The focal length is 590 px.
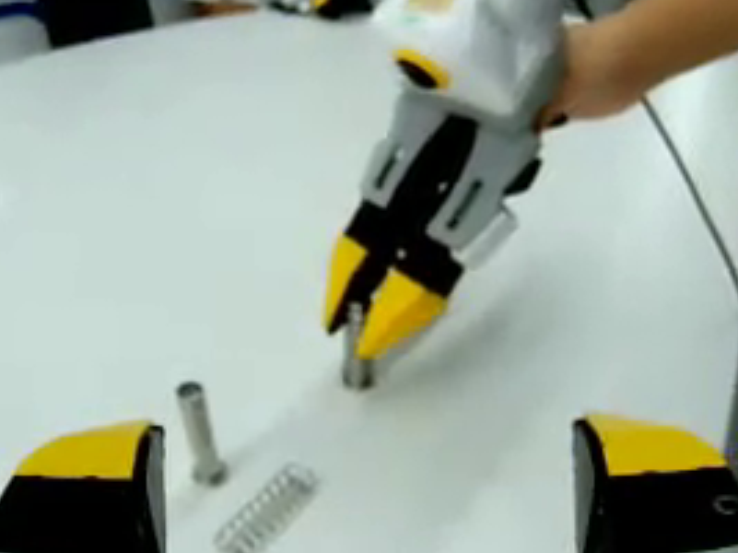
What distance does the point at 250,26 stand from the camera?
119.1 cm

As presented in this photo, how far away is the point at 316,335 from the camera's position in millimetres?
350

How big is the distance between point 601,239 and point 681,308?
100 mm

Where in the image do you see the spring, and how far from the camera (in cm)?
(266,512), 24.1 cm

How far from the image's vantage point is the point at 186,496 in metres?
0.25

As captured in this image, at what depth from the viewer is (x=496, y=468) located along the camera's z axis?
27.1cm

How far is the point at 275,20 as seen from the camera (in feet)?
4.11

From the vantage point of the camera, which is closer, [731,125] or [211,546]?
[211,546]

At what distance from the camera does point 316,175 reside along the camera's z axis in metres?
0.54

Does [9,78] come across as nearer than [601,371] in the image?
No

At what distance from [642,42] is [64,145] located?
58.0 centimetres

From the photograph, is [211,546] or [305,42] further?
[305,42]

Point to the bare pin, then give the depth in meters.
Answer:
[200,432], 0.236 meters

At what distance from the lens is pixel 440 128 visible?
281 millimetres

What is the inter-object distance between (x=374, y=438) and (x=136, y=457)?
0.20m

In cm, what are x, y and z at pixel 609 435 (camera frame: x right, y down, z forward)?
(4.4, 3.1, 10.0)

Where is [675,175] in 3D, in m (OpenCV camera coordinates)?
(0.329, -0.094, 0.562)

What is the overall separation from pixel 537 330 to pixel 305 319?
145 millimetres

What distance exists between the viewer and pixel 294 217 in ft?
1.55
